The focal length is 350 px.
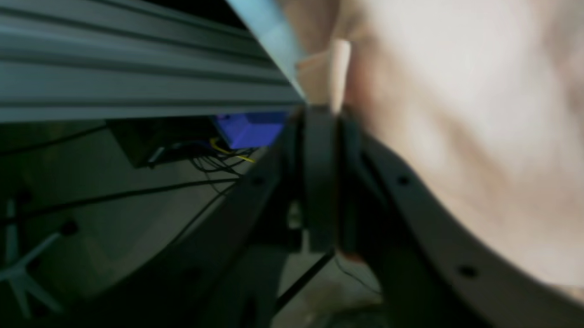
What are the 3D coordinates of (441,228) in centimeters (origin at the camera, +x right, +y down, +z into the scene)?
(2.9, 1.3, 6.5)

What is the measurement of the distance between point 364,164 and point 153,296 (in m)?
0.055

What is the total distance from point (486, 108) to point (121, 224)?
63.43 inches

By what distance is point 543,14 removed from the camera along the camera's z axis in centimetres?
13.1

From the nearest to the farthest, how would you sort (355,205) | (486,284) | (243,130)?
(486,284), (355,205), (243,130)

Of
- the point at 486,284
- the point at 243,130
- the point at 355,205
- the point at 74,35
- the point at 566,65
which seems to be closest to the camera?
the point at 486,284

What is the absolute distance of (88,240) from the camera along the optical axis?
1.658 meters

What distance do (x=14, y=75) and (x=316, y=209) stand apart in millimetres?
180

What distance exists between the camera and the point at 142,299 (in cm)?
5.6

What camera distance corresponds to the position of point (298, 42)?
0.190 meters

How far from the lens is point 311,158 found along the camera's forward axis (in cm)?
9.2

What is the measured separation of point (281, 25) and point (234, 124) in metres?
0.212

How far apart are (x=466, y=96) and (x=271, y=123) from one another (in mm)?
285

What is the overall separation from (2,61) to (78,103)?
44 millimetres

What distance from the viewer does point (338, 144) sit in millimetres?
98

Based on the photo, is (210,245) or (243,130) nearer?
(210,245)

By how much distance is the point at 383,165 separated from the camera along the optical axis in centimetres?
8.5

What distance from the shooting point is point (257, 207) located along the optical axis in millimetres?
76

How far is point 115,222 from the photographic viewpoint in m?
1.539

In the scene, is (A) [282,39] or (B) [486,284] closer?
(B) [486,284]

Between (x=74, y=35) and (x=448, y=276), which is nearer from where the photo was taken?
(x=448, y=276)

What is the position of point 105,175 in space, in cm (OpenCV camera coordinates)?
(-75.4, 4.3, 152.3)

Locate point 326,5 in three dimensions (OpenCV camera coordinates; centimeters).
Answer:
(1.8, -8.3, 17.6)
